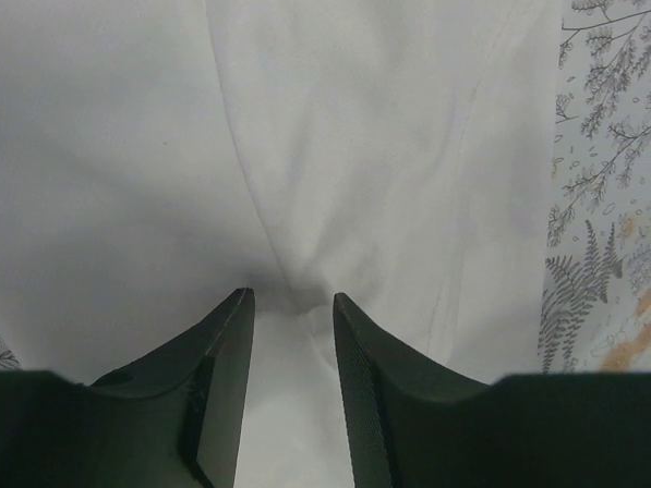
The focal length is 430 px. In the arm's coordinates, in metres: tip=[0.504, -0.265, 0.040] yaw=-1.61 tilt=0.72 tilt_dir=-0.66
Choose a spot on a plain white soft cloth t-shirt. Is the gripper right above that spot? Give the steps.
Plain white soft cloth t-shirt: pixel (169, 145)
Where the gripper would land: (270, 283)
Error right in the image ≈ -0.034 m
Error up in the image ≈ 0.053 m
Image right, in the arm's axes = (cos(yaw), sin(yaw)) = (cos(-1.61), sin(-1.61)) = (-0.039, -0.999)
Image up, in the arm's axes = (-sin(yaw), cos(yaw)) = (0.999, -0.039)
Move = error right × image right + error up × image up = -0.034 × (-0.039, -0.999) + 0.053 × (0.999, -0.039) = (0.054, 0.032) m
Goal = tip + move = (0.504, -0.265) + (0.054, 0.032) = (0.558, -0.233) m
Distance to move = √(0.054² + 0.032²) = 0.063 m
Lined up (within 0.02 m)? 0.063 ≥ 0.02, so no
